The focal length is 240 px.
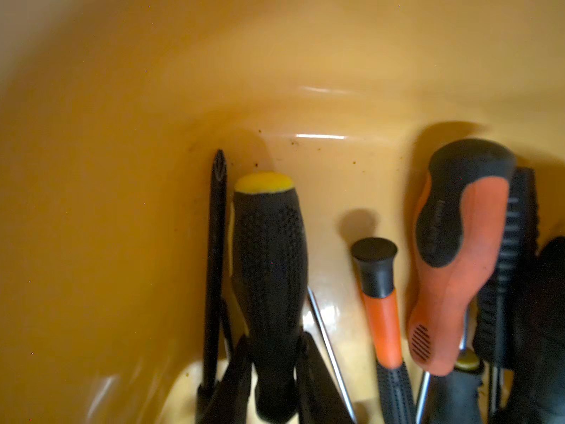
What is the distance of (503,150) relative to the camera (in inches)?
2.88

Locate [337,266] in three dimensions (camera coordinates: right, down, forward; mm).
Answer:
(21, 20, 95)

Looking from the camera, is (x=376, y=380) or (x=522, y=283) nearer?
(x=522, y=283)

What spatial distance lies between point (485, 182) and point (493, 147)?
11 millimetres

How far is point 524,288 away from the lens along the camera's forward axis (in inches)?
3.36

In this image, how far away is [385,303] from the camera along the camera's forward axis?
89 mm

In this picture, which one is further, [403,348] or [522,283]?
[403,348]

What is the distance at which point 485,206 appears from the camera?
73 millimetres

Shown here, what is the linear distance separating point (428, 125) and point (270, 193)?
2.45 inches

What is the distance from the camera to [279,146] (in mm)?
79

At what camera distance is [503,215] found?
7.4cm

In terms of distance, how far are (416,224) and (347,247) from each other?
0.082 feet

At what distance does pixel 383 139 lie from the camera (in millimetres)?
84

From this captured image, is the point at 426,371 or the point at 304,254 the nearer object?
the point at 304,254

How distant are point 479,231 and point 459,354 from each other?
55 mm

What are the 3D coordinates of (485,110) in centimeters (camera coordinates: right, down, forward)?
(6.9, -3.2, 8.2)

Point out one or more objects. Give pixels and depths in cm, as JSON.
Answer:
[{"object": "screwdriver", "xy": [268, 257], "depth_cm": 6.4}]

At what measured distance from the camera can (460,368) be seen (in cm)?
10.0
